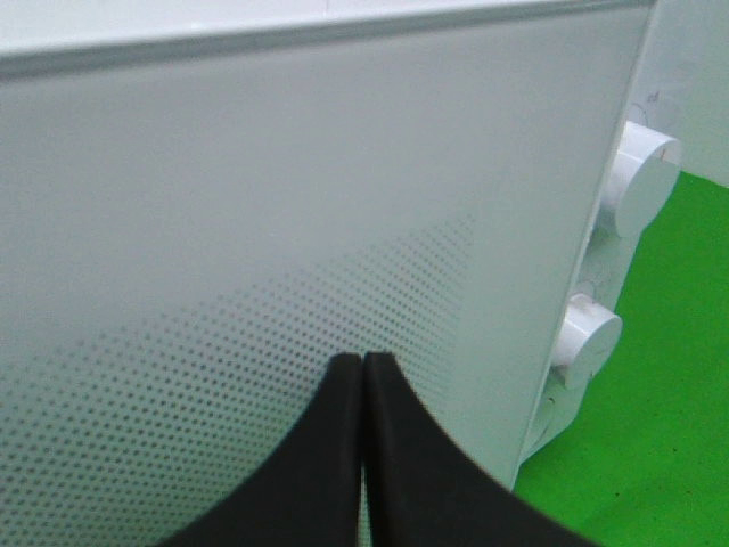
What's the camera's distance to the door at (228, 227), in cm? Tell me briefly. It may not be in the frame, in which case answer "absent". Maybe 9.3 cm.
